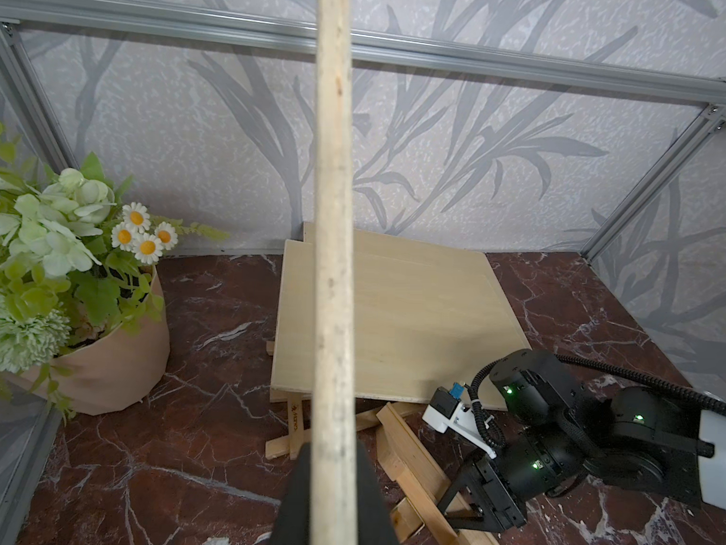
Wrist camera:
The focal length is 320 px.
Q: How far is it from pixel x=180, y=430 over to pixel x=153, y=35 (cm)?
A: approximately 51.9 cm
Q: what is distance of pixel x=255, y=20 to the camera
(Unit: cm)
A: approximately 42.5 cm
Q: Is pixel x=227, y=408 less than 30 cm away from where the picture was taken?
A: no
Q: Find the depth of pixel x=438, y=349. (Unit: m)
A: approximately 0.545 m
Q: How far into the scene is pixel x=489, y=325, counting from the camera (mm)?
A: approximately 637 mm
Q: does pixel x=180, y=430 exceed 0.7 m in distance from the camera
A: no
